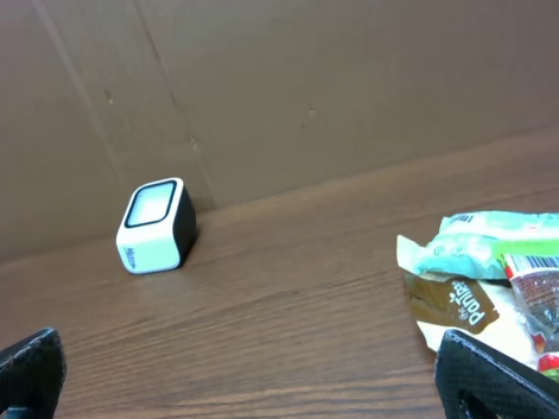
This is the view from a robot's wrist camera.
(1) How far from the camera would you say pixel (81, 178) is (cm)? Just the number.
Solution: 63.2
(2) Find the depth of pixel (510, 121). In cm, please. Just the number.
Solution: 58.0
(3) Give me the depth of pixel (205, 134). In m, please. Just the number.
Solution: 0.594
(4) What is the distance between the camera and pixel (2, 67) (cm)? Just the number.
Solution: 54.8
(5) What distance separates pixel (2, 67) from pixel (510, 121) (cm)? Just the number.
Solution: 75.9
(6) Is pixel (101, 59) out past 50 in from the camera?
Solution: No.
